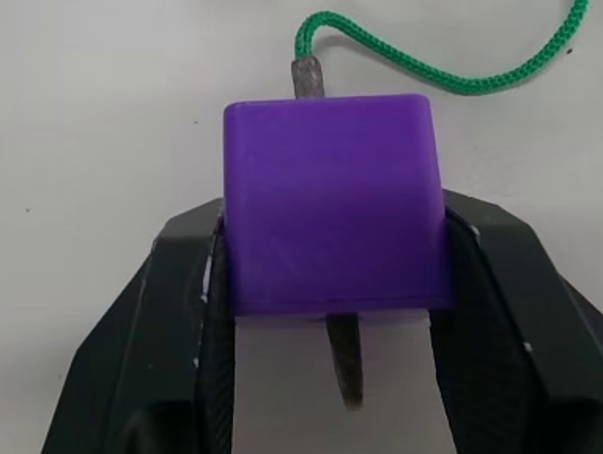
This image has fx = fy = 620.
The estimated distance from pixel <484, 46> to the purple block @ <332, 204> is 5.4 cm.
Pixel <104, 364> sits 6.5 cm from the camera.
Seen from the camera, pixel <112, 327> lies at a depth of 6.8 cm.
